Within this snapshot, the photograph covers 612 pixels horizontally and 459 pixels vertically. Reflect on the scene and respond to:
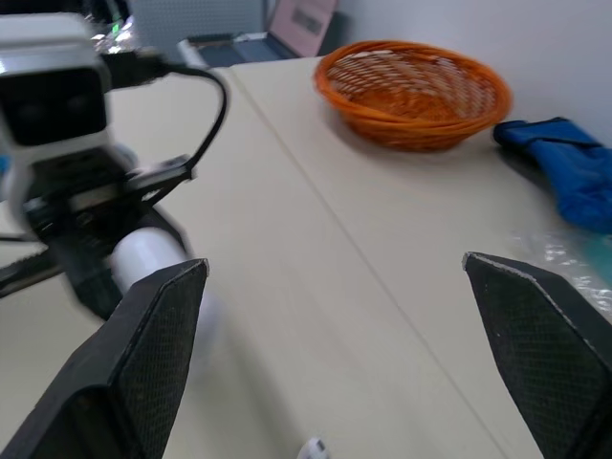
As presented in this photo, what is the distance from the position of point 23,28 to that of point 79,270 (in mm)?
101

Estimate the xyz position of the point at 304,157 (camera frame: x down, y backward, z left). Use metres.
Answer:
(-0.103, -0.534, 0.005)

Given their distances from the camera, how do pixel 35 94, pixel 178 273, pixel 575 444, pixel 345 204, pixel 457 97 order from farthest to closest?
1. pixel 457 97
2. pixel 345 204
3. pixel 35 94
4. pixel 178 273
5. pixel 575 444

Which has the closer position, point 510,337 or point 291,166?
point 510,337

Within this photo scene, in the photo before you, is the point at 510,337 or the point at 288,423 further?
the point at 288,423

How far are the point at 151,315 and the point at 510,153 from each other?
0.637 m

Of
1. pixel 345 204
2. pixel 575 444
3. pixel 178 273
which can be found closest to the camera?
pixel 575 444

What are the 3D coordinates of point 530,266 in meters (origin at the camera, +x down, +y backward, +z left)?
(0.008, -0.081, -0.049)

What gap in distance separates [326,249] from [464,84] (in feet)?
1.398

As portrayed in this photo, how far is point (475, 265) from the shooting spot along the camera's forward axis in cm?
9.8

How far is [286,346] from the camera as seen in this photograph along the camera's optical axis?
324 millimetres

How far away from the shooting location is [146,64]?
0.185m

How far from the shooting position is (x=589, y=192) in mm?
426

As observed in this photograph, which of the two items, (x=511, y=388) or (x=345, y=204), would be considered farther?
(x=345, y=204)

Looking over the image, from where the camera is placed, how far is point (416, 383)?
0.312 metres

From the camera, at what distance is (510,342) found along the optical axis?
0.265 ft

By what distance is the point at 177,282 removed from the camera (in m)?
0.081

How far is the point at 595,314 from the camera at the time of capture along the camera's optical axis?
65 millimetres

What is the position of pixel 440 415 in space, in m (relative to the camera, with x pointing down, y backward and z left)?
(0.150, -0.296, -0.106)

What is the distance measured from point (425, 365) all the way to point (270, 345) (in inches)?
5.41

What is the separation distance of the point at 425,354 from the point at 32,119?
0.326 metres

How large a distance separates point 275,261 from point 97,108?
25.1cm

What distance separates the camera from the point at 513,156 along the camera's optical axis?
0.581 metres
